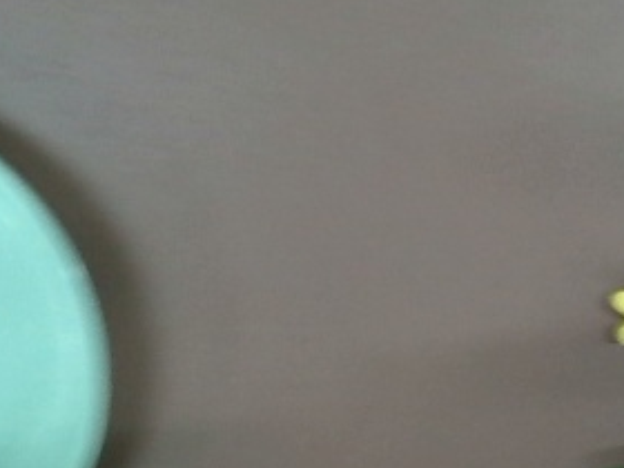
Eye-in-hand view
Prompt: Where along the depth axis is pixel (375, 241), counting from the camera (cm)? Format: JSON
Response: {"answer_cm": 33.4}

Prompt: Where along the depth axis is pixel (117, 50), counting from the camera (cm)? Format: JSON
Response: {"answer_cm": 33.4}

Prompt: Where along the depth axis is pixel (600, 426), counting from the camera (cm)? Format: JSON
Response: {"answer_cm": 33.6}

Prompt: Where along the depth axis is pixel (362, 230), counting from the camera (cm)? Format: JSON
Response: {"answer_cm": 33.4}

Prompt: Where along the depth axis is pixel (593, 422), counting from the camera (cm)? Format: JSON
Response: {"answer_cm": 33.6}

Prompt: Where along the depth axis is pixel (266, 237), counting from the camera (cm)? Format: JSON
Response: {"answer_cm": 33.8}

